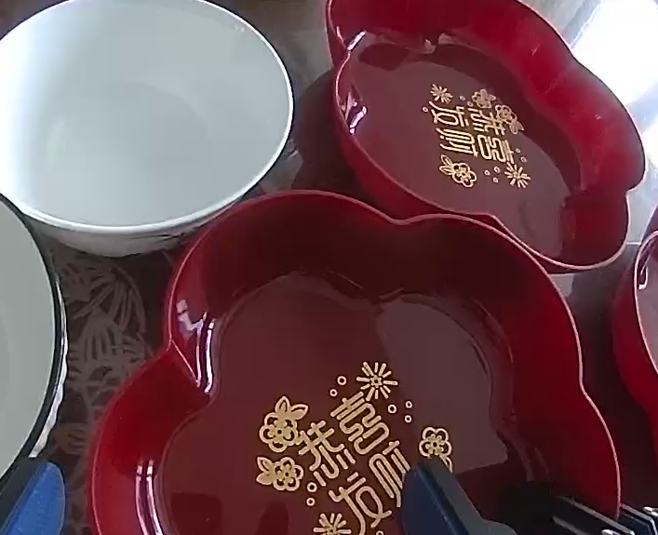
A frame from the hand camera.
The scene depth at the white bowl at (x=127, y=115) is 21 cm.
The depth of the point at (x=318, y=57) is 29 cm.
Out of the point at (x=552, y=204) and the point at (x=270, y=206), the one further from the camera is the point at (x=552, y=204).
